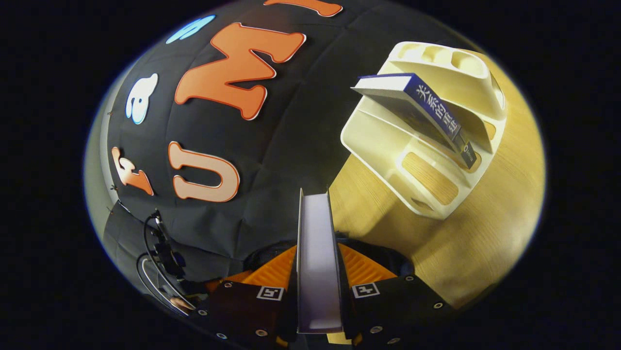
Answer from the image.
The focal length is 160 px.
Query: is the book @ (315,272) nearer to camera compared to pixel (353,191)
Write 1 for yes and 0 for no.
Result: 1
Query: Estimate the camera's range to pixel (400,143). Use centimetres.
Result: 32.3 centimetres
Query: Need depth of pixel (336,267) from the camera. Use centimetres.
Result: 9.8 centimetres
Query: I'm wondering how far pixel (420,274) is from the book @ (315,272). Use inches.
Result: 11.6 inches
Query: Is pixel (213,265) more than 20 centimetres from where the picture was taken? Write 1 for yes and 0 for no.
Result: 1
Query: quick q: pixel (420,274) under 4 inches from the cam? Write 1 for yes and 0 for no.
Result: 0
